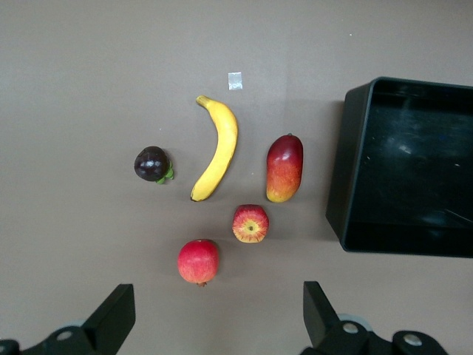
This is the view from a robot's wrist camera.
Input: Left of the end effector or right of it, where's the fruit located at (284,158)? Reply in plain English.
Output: Easy: right.
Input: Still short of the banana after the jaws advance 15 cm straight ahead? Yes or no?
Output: Yes
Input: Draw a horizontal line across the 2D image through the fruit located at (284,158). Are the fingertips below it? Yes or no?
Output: Yes.
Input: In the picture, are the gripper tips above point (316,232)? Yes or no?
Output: No.
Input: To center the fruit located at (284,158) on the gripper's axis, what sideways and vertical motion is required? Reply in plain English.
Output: You'd move 8.6 cm to the right and 7.1 cm up.
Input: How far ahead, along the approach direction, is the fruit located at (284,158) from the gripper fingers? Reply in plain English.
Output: About 32.0 cm along the axis.
